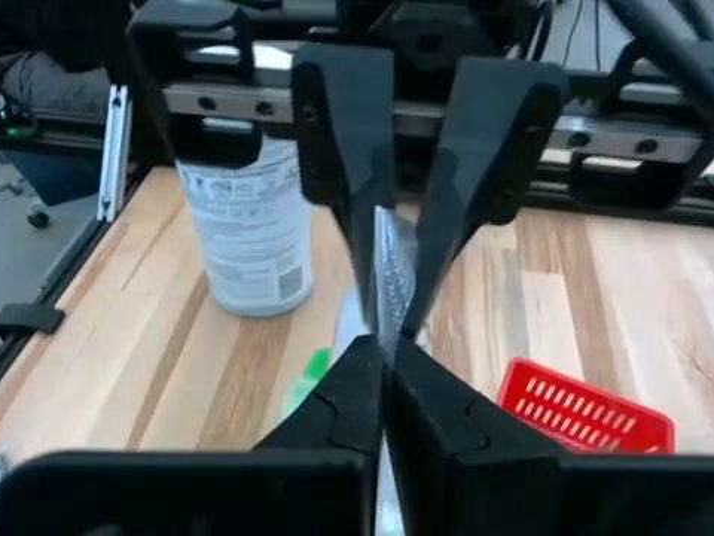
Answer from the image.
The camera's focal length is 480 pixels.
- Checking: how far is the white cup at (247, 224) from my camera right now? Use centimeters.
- around 37.0 centimeters
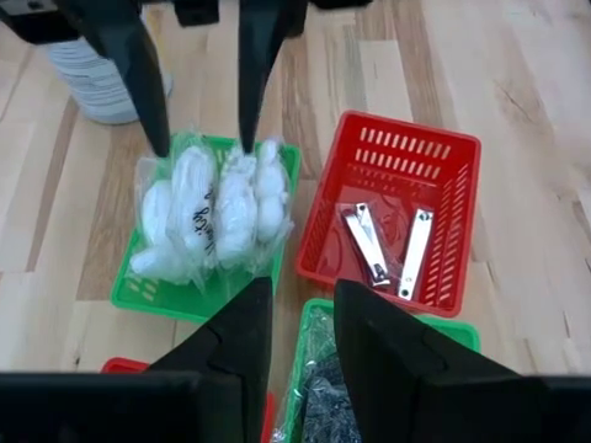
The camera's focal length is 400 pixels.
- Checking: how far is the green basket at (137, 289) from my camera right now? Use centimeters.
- around 29.2 centimeters
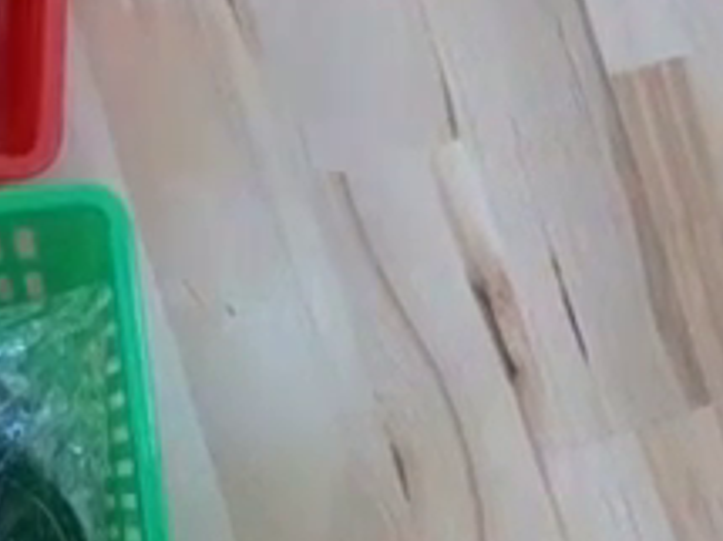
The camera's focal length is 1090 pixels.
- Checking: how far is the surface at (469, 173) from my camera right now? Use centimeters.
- around 29.2 centimeters
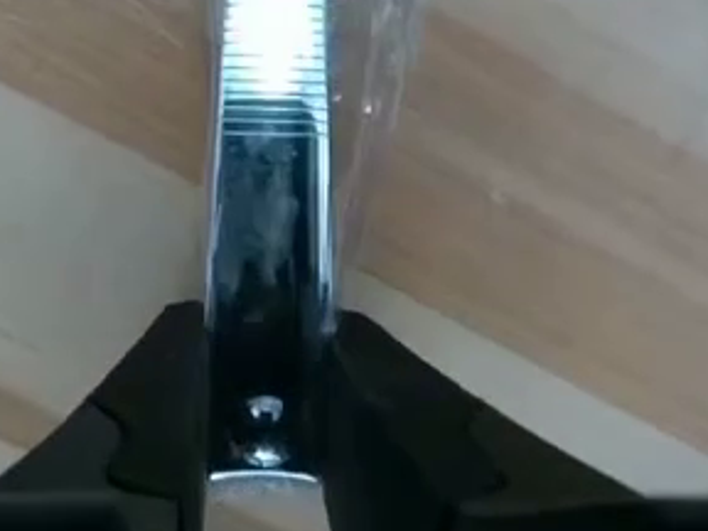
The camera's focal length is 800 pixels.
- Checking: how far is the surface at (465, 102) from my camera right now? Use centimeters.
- around 10.6 centimeters
